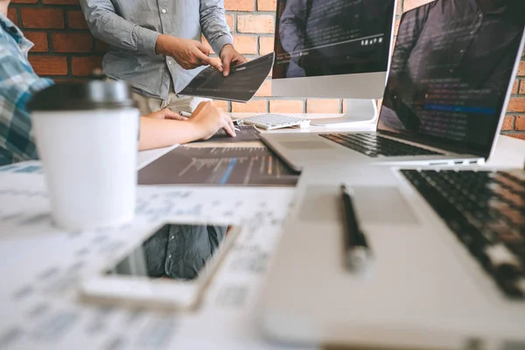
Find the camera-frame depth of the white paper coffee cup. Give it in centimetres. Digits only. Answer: 41.8
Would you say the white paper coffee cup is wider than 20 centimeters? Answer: No
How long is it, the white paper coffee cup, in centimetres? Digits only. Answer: 12.2
